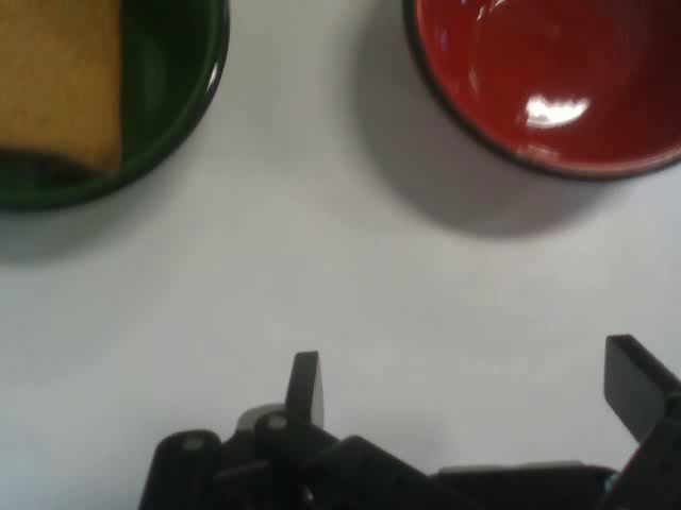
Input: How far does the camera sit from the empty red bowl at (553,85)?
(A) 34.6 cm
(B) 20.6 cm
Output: A
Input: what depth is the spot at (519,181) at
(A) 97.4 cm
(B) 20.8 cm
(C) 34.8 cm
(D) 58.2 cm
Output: C
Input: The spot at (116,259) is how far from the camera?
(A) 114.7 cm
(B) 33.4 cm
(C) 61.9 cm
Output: B
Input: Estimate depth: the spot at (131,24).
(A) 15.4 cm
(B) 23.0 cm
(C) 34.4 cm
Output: C
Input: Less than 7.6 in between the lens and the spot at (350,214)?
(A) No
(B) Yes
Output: A
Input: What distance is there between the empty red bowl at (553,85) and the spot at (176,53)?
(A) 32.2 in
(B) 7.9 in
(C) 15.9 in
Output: B
